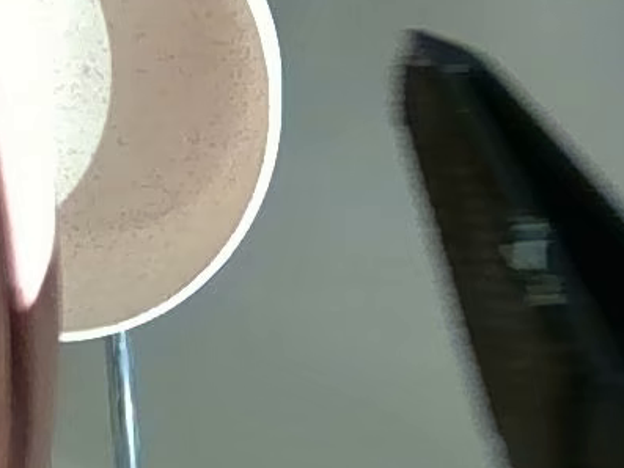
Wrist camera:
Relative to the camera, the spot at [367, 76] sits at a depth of 35.4 centimetres.
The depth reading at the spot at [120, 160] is 26.5 centimetres.
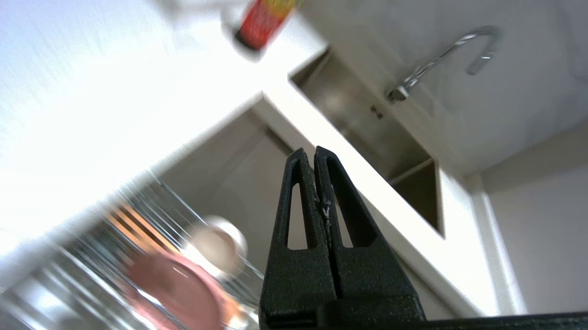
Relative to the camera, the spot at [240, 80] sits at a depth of 48.1 centimetres.
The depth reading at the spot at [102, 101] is 30.3 centimetres.
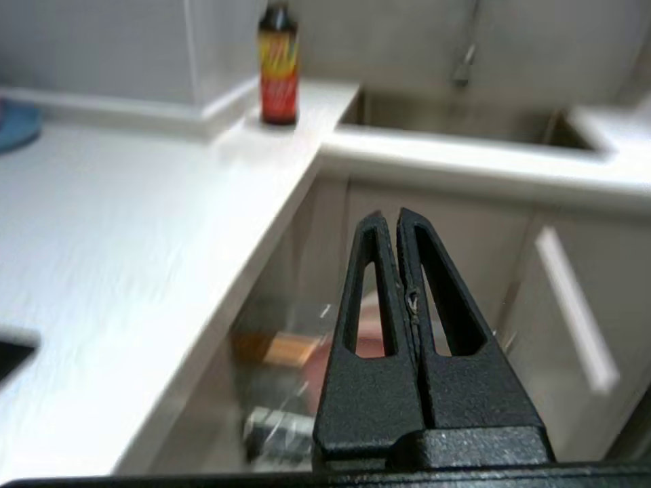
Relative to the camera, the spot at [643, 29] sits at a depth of 102.7 centimetres.
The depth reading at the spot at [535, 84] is 116.6 centimetres.
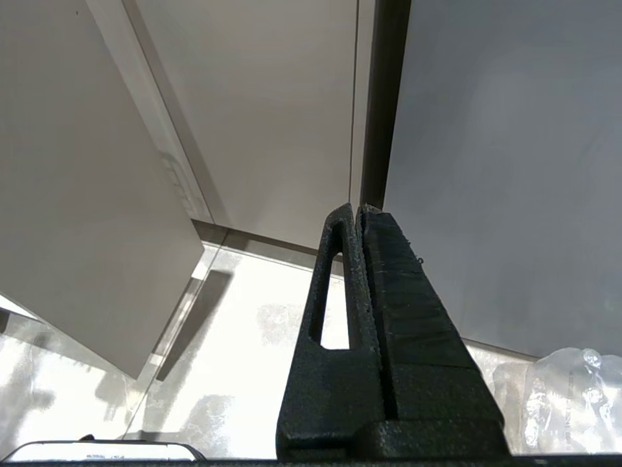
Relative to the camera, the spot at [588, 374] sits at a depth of 74.1 centimetres.
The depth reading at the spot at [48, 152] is 47.5 centimetres.
